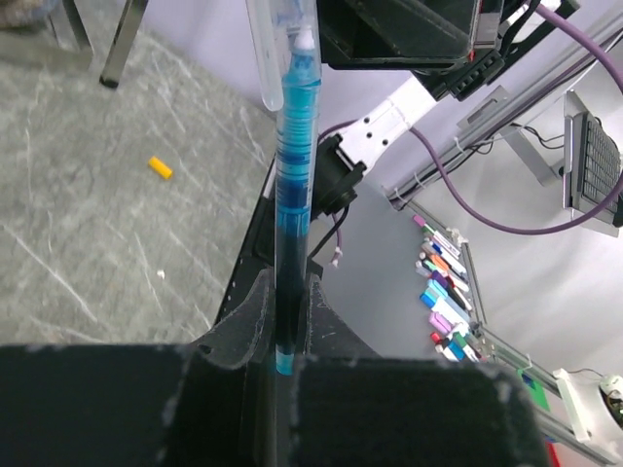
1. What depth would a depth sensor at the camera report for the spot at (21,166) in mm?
373
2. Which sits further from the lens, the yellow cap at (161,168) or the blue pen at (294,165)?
yellow cap
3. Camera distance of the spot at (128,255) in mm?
394
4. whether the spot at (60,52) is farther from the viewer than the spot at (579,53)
No
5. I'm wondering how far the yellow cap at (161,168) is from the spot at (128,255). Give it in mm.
133
